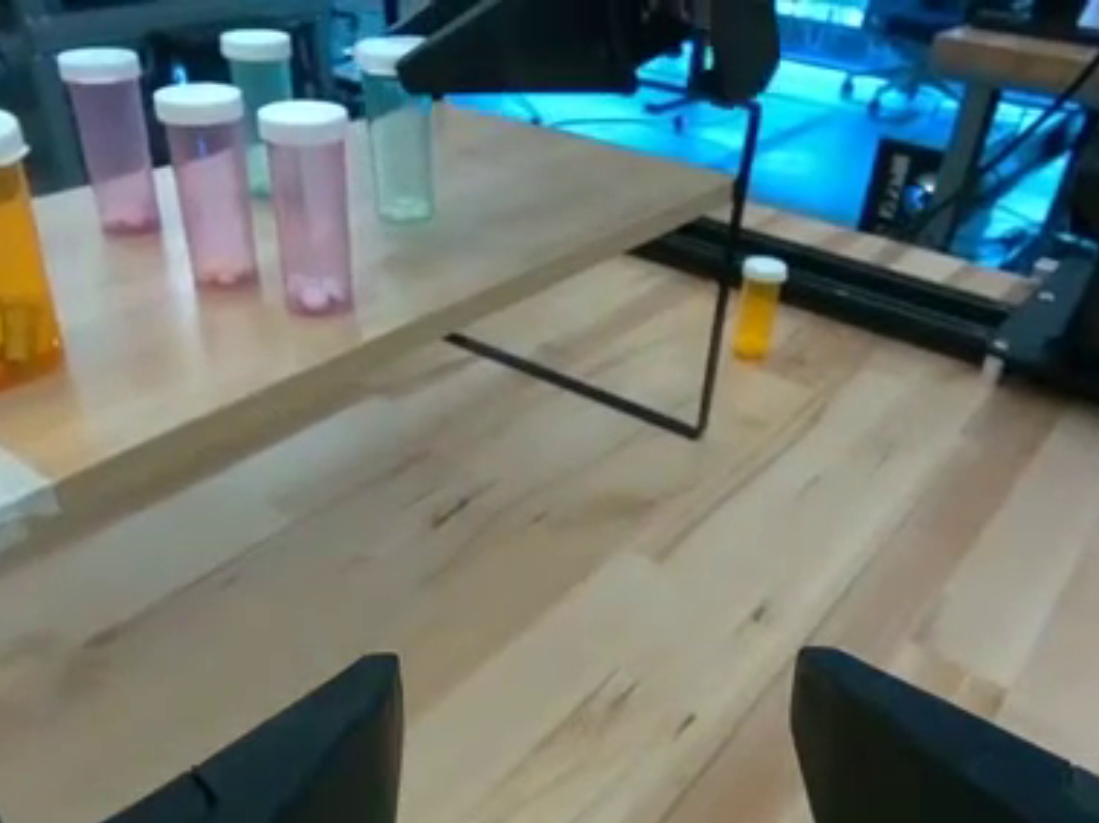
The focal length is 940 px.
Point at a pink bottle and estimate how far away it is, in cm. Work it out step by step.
Pixel: (300, 126)
Opposite edges: (302, 101), (310, 313)
Apparent span = √((310 - 302)² + (313 - 101)²) = 212 px
Physical span ≈ 6.4 cm
Depth = focal length · physical span / apparent span = 940 · 6.4 / 212 = 28.4 cm
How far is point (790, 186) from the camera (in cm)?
322.7
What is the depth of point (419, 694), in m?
0.374
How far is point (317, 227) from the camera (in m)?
0.295
